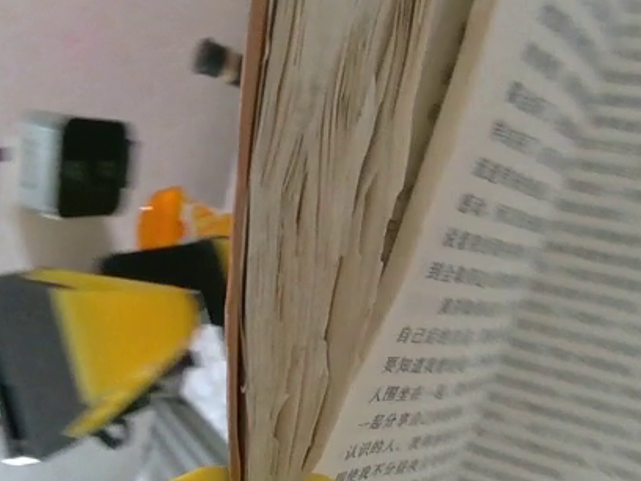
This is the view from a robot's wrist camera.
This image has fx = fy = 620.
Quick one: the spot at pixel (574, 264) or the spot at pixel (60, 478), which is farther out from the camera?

spot at pixel (60, 478)

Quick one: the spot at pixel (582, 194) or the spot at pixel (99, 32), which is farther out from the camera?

spot at pixel (99, 32)

